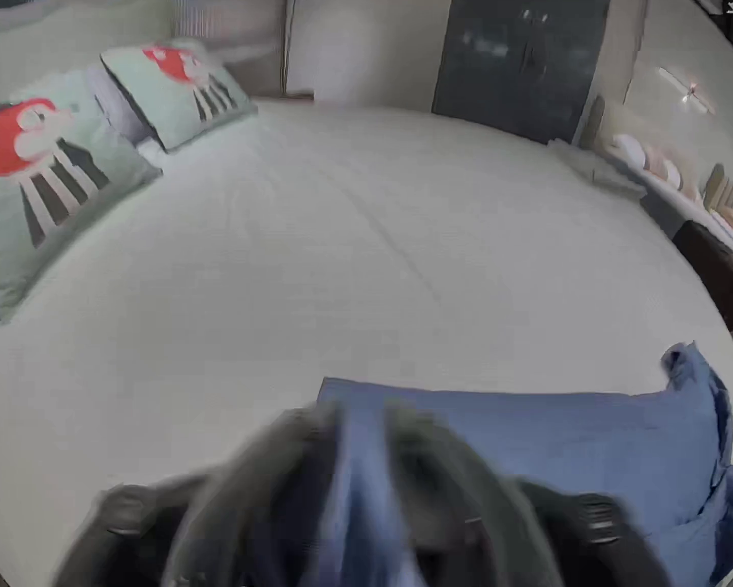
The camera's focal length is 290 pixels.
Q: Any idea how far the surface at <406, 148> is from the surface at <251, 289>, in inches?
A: Roughly 20.8 inches.
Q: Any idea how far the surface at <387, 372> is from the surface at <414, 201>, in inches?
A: Roughly 11.9 inches.
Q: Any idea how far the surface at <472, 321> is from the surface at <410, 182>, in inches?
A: Roughly 12.3 inches.
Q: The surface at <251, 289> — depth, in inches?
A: Roughly 11.4 inches.
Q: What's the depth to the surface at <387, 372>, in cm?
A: Roughly 24.2 centimetres.
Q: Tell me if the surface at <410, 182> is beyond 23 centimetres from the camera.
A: Yep.
